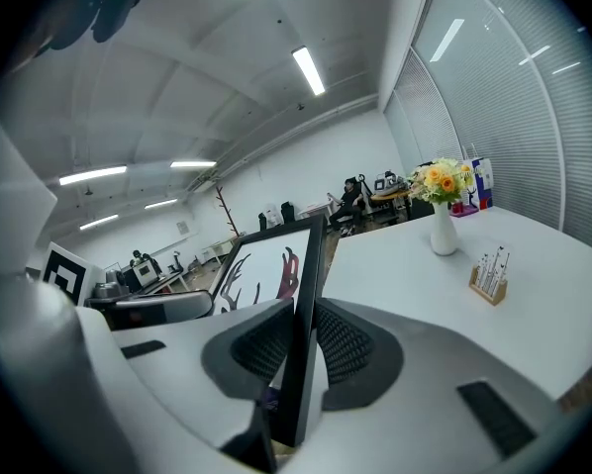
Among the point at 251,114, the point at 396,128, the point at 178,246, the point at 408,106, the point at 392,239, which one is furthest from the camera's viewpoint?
the point at 178,246

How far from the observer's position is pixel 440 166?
0.270 metres

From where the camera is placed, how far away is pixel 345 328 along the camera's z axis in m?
0.075

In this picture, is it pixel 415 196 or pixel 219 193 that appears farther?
pixel 219 193

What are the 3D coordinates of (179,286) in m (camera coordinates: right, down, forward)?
(-3.938, 1.703, 4.317)

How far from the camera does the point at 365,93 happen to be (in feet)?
8.058

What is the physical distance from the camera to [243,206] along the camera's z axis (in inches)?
203.02

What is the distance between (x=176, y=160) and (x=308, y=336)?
408.5 cm

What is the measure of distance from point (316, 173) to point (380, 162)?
1707mm

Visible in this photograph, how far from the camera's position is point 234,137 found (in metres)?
3.949

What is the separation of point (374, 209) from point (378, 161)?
1.229 m

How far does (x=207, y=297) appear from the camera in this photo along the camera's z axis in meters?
0.144

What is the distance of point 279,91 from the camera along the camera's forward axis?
2.607 meters

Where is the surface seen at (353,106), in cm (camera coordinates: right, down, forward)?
(131.6, -305.4, 262.8)

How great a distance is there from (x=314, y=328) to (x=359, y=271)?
54.9 cm

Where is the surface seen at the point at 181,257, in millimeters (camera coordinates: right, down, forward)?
(-4906, 935, 5626)

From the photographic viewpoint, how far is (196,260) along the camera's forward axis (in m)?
6.107

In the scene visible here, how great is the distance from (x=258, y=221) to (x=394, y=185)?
429.2 centimetres

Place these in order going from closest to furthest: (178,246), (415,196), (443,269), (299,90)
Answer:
(443,269)
(415,196)
(299,90)
(178,246)

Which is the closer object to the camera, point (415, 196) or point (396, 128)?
point (415, 196)

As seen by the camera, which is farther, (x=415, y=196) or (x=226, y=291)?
(x=415, y=196)

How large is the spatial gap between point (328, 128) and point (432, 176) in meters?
4.093

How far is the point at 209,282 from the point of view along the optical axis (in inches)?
151.74
